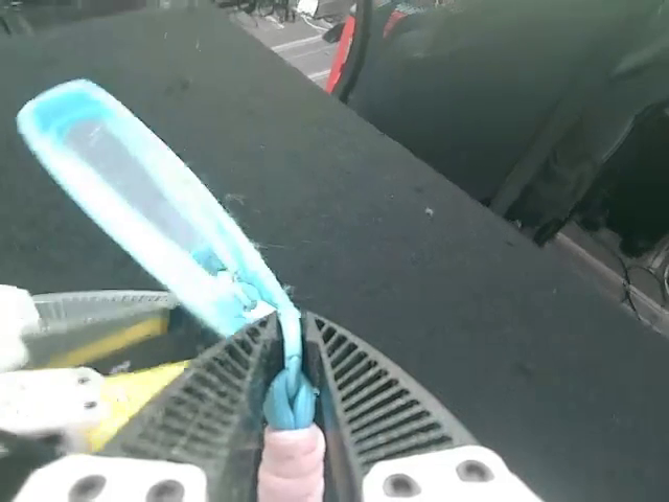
So how far away from us is the point at (612, 453) in this picture?
0.344 m or so.

what is distance of the point at (21, 187) to the camera
Close to 0.391 m.

How far back from the lens is the point at (228, 253)?
The depth is 0.137 m.

How much is the distance from the point at (479, 461) to the point at (114, 468)?
Best guess: 0.057 m.

From where the camera stands, is the point at (538, 281) or the point at (479, 461) closer?
The point at (479, 461) is closer to the camera.

The point at (390, 63) from the point at (612, 453), distance?
Around 0.707 m, point to point.

How far from the camera would you say the point at (114, 468) is?
Close to 0.072 m.

